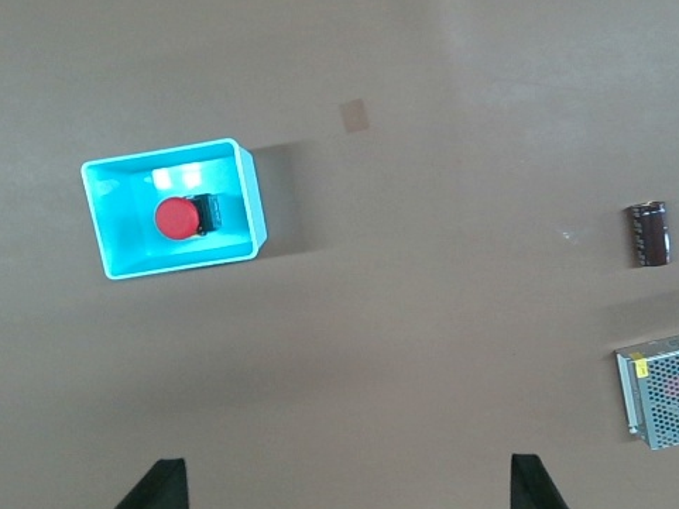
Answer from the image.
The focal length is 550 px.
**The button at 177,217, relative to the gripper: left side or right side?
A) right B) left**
B

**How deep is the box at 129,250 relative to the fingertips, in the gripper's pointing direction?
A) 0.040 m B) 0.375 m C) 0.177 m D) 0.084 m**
B

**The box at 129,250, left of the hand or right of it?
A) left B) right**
A

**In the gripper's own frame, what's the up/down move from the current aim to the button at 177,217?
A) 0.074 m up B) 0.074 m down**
A

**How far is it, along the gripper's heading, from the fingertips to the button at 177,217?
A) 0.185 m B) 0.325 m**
B

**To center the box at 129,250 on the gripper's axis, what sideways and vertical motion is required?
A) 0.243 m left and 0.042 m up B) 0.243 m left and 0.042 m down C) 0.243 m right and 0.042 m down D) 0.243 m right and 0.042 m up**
A

